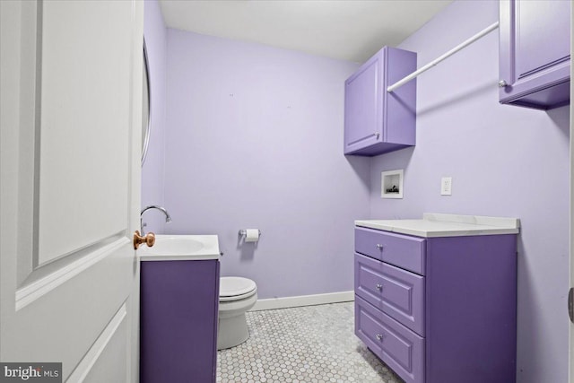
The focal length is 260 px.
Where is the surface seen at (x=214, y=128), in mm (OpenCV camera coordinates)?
(-618, -538, 2201)

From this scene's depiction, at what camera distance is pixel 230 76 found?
7.35 ft

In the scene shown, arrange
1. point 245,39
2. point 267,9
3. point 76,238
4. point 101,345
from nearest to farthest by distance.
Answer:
1. point 76,238
2. point 101,345
3. point 267,9
4. point 245,39

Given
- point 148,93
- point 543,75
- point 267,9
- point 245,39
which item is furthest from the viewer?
point 245,39

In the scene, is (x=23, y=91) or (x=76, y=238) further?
(x=76, y=238)

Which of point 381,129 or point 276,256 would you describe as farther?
point 276,256

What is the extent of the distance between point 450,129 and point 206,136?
1847 millimetres

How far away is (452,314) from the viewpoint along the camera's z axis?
4.04ft

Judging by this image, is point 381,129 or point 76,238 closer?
point 76,238

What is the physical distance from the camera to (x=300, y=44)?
2301mm

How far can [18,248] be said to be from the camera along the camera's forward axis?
11.4 inches

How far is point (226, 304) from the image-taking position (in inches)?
63.3

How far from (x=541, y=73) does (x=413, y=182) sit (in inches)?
43.9

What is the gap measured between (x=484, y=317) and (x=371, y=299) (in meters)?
0.55

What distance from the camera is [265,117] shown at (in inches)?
91.6

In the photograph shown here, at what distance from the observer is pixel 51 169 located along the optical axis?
34 centimetres

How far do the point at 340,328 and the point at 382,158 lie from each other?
1.54 metres

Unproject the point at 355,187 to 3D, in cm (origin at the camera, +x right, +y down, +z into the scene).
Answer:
(69, -4, 258)

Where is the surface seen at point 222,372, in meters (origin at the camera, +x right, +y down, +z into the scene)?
(-0.37, 1.04, 1.47)

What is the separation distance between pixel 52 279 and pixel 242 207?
1.92 meters

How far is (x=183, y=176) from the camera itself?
2121 mm

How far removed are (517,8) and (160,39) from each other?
210 cm

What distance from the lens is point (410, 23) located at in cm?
200
